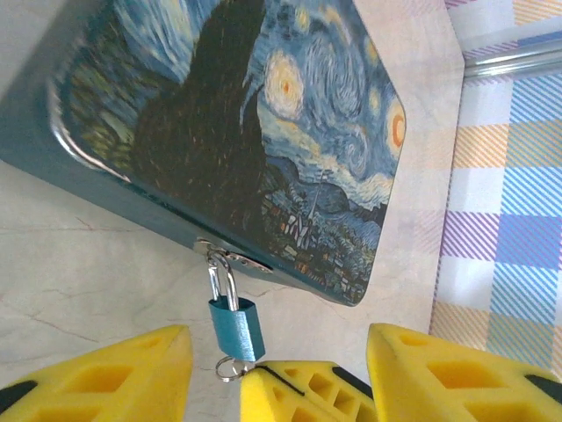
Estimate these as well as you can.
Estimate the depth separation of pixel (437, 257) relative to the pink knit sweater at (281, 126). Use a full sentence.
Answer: I don't see the pink knit sweater anywhere in the frame.
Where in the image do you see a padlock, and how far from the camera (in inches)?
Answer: (235, 323), 5.6 in
